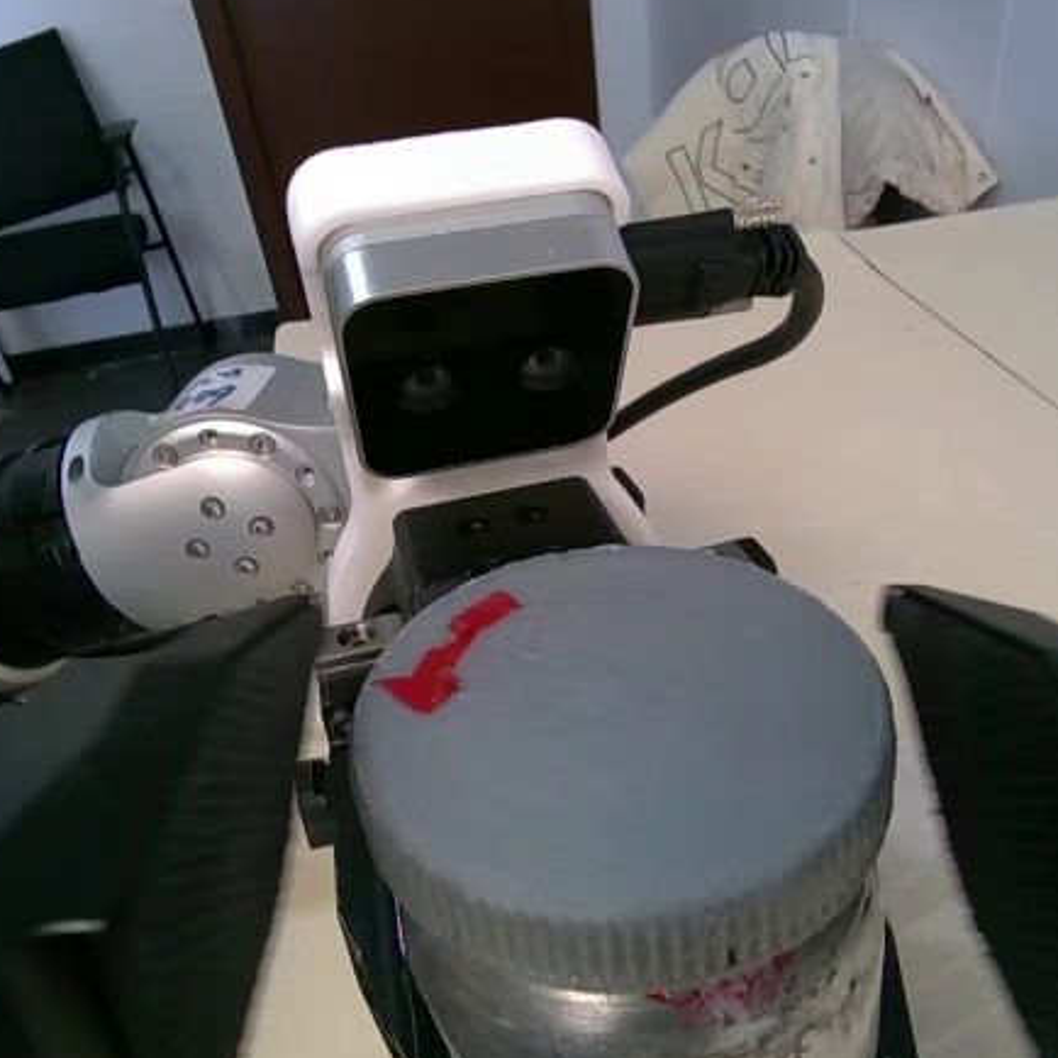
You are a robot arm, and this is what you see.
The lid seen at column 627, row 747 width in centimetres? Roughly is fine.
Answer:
I'd estimate 4cm.
